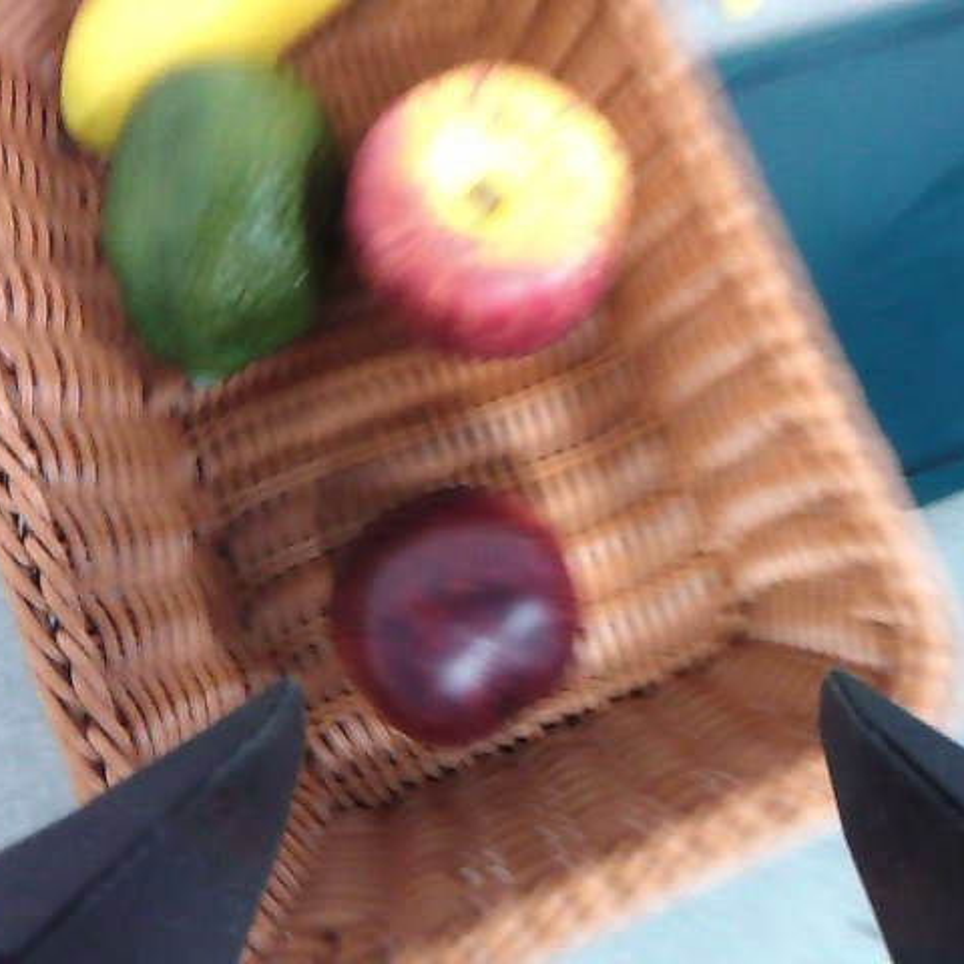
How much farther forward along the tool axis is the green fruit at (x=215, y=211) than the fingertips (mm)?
118
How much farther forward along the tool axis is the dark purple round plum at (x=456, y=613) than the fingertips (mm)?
72
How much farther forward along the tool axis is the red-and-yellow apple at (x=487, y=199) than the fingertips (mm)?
115
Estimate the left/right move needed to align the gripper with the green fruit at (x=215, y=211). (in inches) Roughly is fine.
left 3
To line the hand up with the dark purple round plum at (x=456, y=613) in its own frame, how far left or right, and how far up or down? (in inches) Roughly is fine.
left 1 / down 1
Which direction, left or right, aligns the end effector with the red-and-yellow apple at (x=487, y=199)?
left
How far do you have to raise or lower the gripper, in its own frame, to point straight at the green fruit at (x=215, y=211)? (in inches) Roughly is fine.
up 2
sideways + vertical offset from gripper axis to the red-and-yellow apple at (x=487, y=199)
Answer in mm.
left 19 / up 59
